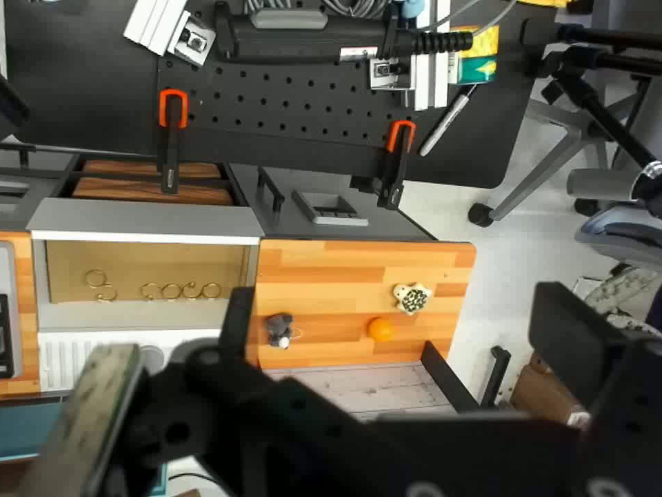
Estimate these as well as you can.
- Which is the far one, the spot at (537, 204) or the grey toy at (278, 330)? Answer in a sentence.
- Of the two, the spot at (537, 204) and the grey toy at (278, 330), the farther is the spot at (537, 204).
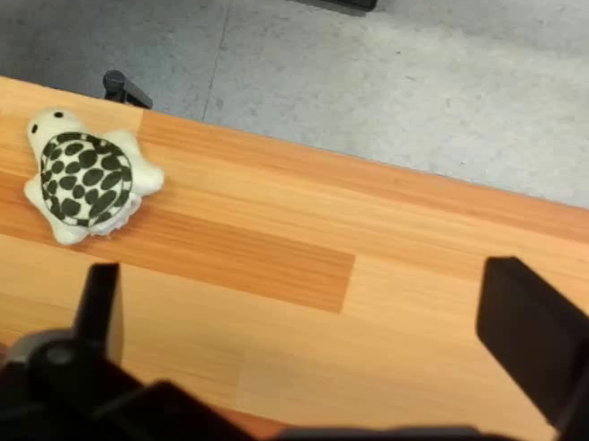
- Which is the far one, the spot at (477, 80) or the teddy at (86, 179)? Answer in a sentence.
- Of the two, the spot at (477, 80) and the teddy at (86, 179), the farther is the spot at (477, 80).
